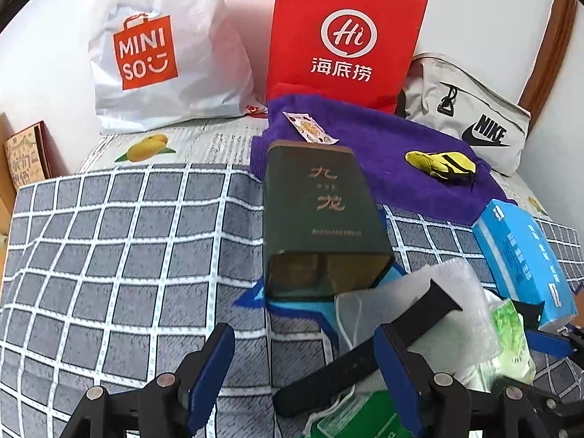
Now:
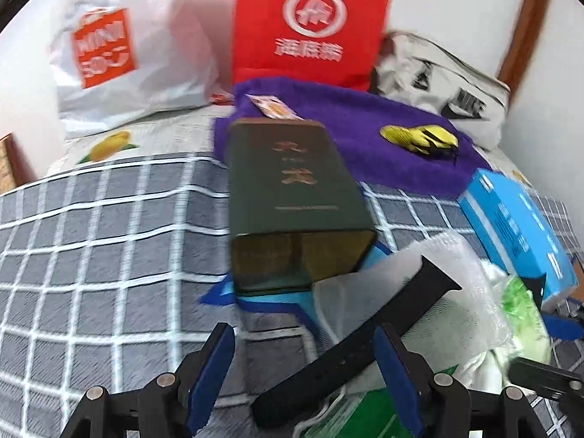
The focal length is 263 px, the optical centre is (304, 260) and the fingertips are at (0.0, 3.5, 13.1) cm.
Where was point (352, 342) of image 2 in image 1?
[363, 349]
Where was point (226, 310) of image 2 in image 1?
[257, 312]
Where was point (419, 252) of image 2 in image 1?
[429, 275]
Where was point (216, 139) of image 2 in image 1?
[253, 156]
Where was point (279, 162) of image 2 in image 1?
[314, 188]
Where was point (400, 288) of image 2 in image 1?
[409, 306]
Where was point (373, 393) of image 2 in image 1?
[379, 393]
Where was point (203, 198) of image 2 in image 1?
[239, 209]
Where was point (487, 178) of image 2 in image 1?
[500, 208]
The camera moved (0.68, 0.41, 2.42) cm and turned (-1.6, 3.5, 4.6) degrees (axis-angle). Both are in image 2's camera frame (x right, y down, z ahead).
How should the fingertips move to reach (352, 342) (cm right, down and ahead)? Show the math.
Same point in image 1: (363, 349)
Lens distortion: small
Corrected for the turn = (363, 349) rotated by (1.6, -3.5, -4.6) degrees = (352, 336)
Parallax in y = 336 − 342 = -6 px, too small to triangulate
Depth ≈ 13.4 cm
Right of the camera ≈ 2.6 cm
Down from the camera ≈ 4.4 cm
Offset = (right, down, depth) − fingertips = (2.6, 4.4, 13.4) − (0.0, 3.5, 13.1) = (2.6, 0.9, 0.3) cm
Between the fingers? maybe
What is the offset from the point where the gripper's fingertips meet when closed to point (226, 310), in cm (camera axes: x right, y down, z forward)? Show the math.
Same point in image 1: (257, 312)
Lens distortion: too large to triangulate
Depth ≈ 15.3 cm
Right of the camera ≈ -4.7 cm
Down from the camera ≈ 3.0 cm
Offset = (right, down, depth) − fingertips = (-4.7, 3.0, 15.3) − (0.0, 3.5, 13.1) = (-4.7, -0.5, 2.2) cm
Between the fingers? no
